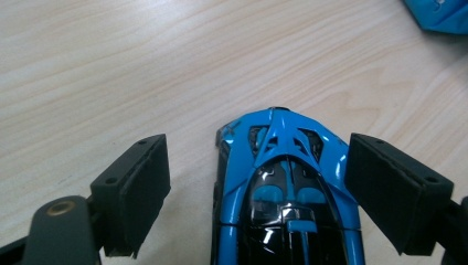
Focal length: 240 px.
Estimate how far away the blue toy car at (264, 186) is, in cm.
9.3
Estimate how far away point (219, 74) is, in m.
0.156
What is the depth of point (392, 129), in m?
0.155
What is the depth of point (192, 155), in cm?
13.2
